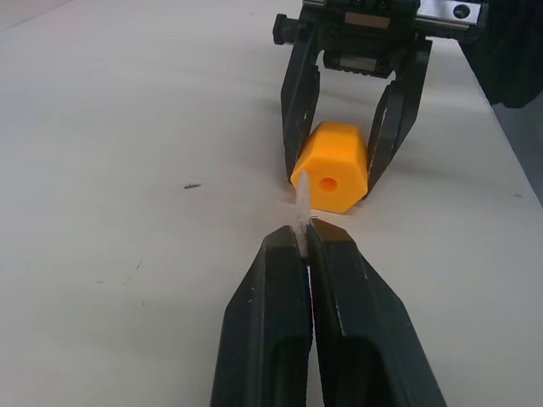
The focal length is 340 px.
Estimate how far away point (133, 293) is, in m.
0.12
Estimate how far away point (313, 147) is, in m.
0.14
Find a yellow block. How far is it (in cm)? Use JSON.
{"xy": [333, 157], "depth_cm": 13.9}
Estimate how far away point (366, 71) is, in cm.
17.3
